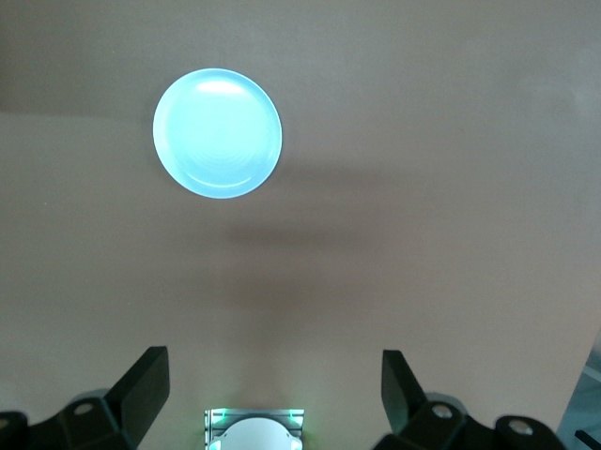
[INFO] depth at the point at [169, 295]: 0.628 metres
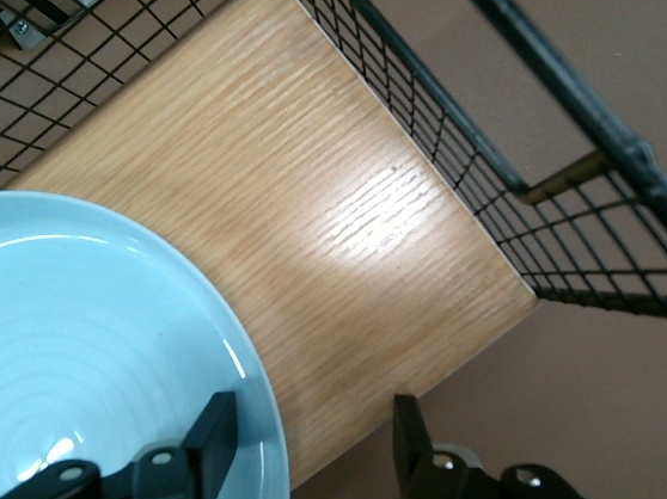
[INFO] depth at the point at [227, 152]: 0.166 metres
